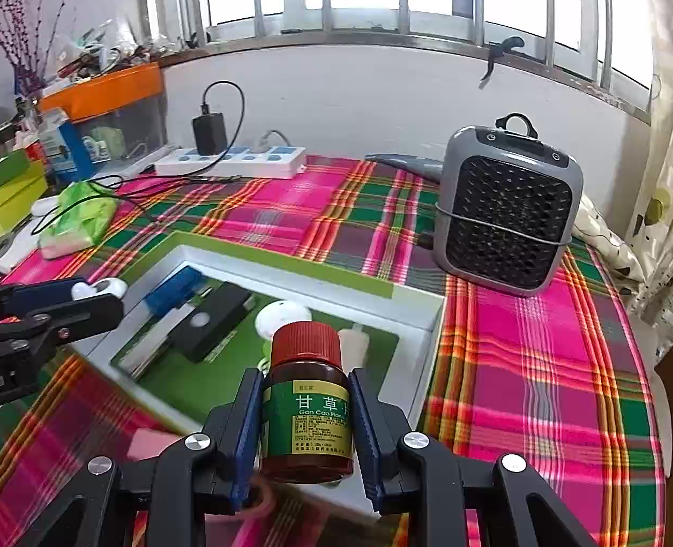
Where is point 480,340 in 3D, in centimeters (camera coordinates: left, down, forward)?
(-11.0, 4.8, 22.9)

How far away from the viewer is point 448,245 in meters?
0.263

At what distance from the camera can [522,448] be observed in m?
0.161

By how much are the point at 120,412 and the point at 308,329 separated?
0.525 ft

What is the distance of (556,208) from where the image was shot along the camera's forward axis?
206 mm

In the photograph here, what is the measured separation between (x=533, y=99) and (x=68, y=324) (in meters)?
0.702

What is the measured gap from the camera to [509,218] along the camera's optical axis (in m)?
0.229

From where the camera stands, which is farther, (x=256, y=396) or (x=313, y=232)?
(x=313, y=232)

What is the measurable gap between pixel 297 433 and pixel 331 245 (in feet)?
0.796

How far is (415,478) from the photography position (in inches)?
2.71

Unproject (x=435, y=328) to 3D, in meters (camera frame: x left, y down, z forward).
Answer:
(-0.069, 0.037, 0.221)

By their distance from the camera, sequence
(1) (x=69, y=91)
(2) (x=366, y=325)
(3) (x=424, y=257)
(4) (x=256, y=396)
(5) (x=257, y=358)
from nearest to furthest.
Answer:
(4) (x=256, y=396)
(5) (x=257, y=358)
(2) (x=366, y=325)
(3) (x=424, y=257)
(1) (x=69, y=91)

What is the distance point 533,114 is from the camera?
1.597ft

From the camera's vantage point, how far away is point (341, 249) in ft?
1.038

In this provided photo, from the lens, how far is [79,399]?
17.4 centimetres

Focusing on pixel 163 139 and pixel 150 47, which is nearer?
pixel 150 47

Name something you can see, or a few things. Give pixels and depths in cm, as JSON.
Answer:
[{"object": "red-capped bottle", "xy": [307, 408], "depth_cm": 9.6}]

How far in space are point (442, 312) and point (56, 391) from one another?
0.293m
